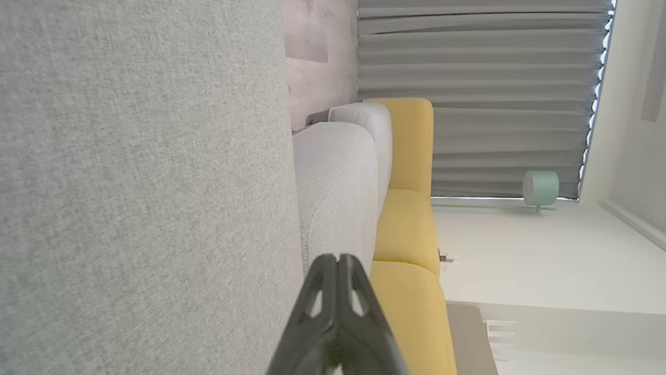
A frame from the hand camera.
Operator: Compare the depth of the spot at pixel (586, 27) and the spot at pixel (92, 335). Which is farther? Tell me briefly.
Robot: It would be the spot at pixel (586, 27).
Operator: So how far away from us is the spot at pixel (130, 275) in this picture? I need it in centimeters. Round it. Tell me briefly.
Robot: The depth is 15 centimeters.
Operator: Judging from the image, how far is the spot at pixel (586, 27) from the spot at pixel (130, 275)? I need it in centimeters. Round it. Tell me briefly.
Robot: It comes to 394 centimeters.
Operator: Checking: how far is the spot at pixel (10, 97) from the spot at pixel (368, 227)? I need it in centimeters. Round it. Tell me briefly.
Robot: 108 centimeters or so.
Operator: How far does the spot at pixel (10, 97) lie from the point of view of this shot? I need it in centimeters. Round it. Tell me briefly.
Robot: That's 11 centimeters.
